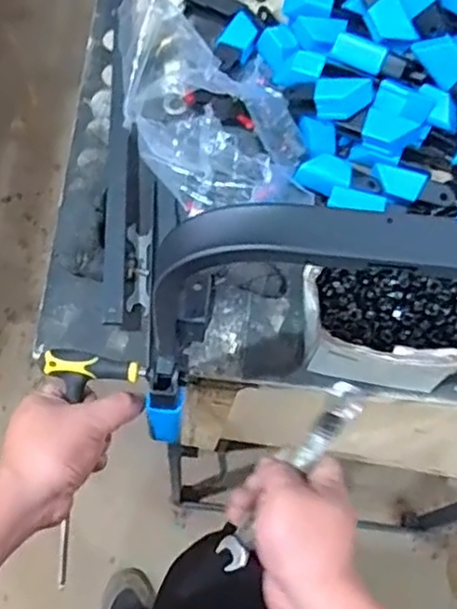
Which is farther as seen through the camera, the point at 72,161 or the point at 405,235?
the point at 72,161

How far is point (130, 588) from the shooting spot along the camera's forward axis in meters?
1.26

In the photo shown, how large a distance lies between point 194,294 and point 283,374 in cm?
23.1

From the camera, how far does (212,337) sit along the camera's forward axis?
66.7cm

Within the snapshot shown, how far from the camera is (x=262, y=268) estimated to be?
672 mm

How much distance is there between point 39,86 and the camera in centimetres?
174.7

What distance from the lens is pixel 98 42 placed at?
30.33 inches

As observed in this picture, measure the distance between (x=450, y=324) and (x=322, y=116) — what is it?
252 mm

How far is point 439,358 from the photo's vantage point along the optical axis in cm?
58.9

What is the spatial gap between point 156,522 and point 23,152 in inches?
38.54

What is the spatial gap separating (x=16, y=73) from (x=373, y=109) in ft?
4.35

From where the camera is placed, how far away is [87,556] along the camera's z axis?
127.7 centimetres

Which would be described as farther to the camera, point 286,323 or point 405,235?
point 286,323

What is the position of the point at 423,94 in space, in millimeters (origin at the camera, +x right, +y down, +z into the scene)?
(205, -223, 719)

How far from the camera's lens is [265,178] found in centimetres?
64.1

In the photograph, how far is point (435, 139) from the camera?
2.411 feet

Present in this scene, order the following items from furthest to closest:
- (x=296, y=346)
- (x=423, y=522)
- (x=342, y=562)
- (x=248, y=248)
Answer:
(x=423, y=522) → (x=296, y=346) → (x=342, y=562) → (x=248, y=248)

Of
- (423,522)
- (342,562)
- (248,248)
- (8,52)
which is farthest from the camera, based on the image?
(8,52)

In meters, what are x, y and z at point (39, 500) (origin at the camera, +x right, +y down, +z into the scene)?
(-0.130, 0.135, 0.442)

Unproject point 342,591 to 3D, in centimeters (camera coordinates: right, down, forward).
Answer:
(7.2, 18.5, 42.3)

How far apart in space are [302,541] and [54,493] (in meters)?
0.17

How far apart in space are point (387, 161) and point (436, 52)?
0.394 feet

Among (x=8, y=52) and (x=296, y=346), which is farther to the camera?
(x=8, y=52)
